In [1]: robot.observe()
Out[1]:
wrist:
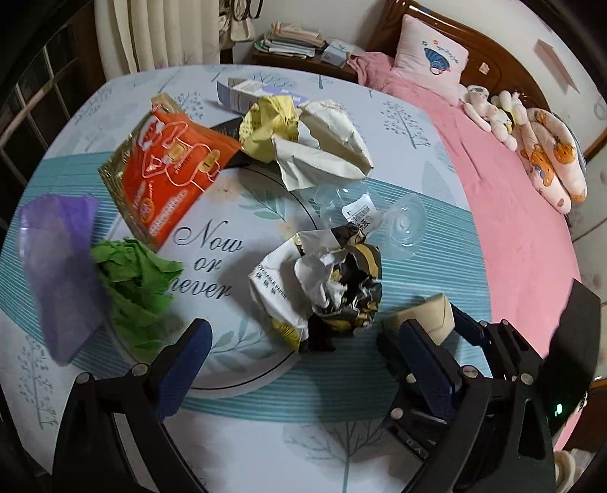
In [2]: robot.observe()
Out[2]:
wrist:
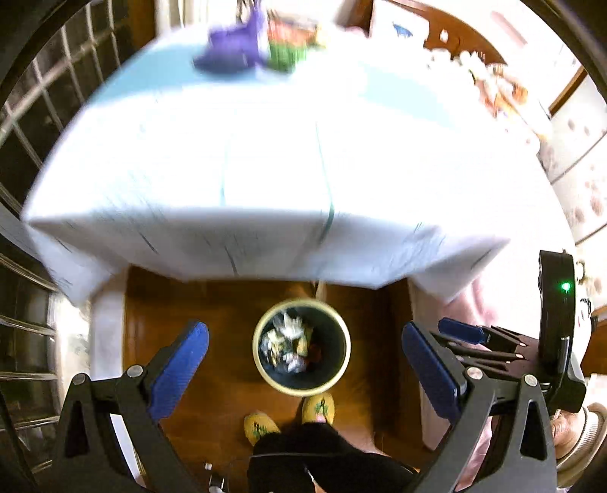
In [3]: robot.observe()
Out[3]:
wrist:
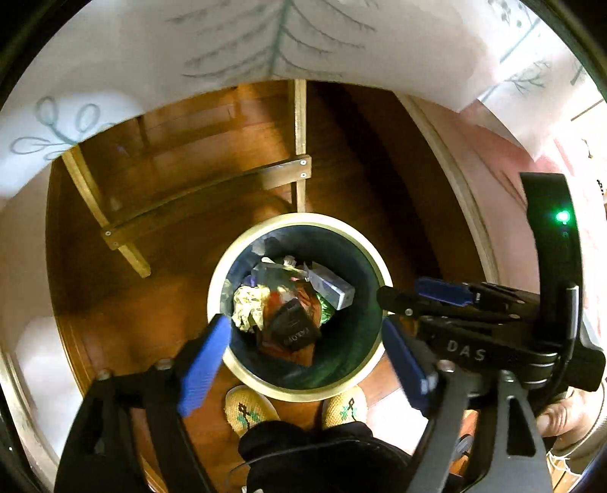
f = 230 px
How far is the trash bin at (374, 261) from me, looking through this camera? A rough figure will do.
28 cm
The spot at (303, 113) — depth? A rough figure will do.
32 cm
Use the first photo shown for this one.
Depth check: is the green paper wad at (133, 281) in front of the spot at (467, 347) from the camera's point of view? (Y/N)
Y
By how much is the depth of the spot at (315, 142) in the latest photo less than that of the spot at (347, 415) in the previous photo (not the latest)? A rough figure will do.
10 cm
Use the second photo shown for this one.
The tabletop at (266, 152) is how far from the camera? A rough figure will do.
20 cm
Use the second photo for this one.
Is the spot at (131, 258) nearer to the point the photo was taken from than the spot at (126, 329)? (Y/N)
Y
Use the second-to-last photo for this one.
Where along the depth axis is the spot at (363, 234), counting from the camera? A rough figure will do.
23 cm
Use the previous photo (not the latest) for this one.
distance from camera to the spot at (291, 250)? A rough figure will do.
25 cm
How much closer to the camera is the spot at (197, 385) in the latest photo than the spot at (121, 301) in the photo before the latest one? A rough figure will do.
49 cm
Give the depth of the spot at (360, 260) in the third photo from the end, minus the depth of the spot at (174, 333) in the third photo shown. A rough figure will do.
-32 cm
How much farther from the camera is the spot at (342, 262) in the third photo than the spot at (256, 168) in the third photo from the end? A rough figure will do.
14 cm
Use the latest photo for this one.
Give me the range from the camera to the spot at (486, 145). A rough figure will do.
22 cm
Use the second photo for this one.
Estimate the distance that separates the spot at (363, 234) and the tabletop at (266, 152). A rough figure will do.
12 cm
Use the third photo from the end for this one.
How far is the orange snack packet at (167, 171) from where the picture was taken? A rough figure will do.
16 cm
